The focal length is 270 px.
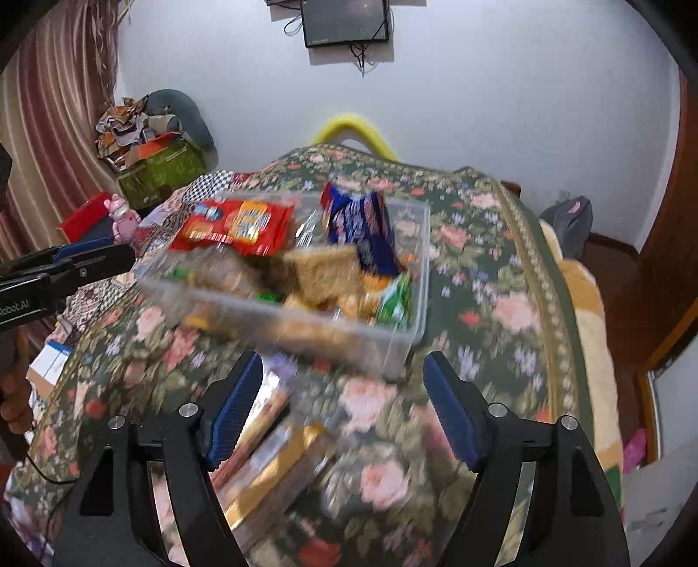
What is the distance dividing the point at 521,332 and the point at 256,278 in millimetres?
257

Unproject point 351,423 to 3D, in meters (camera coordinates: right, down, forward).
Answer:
(0.008, 0.099, 0.182)

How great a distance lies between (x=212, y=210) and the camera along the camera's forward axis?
24.6 cm

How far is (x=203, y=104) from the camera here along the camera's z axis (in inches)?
47.64

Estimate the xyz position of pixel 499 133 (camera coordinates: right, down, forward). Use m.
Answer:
(0.804, -0.789, 1.023)

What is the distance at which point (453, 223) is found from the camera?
0.394 metres

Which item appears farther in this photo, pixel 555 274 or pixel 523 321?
pixel 555 274

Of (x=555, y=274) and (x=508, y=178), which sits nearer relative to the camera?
(x=555, y=274)

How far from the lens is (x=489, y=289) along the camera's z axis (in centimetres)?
27.3

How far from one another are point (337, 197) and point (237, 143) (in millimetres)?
1548

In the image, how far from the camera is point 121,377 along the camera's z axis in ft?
0.697

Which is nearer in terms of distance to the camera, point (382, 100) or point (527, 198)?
point (382, 100)

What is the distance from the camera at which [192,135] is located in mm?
1271

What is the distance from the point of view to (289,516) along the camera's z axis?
0.437 ft

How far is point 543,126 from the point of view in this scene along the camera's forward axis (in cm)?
89.2

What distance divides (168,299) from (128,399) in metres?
0.120

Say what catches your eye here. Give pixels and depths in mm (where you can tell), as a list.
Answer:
- clear plastic bin (393, 345)
- red snack bag (236, 227): 238 mm
- blue packet (362, 231): 227 mm
- green pea bag (397, 299): 202 mm

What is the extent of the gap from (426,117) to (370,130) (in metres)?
0.299
